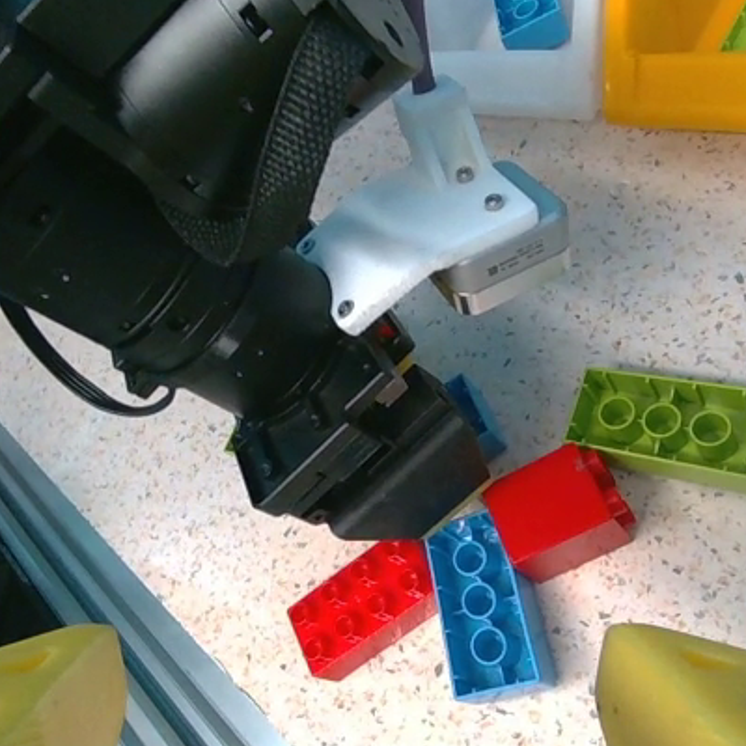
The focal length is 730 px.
Which way is the blue brick at column 497, row 642 from the fingertips, left or right, and how far? right: 2.0 inches
Which way is the green brick at column 687, row 429 from the fingertips, left or right, and how far? right: 4.6 inches
How far forward must the end effector still travel before its fingertips draw level with the green brick at column 687, row 429? 6.2 inches
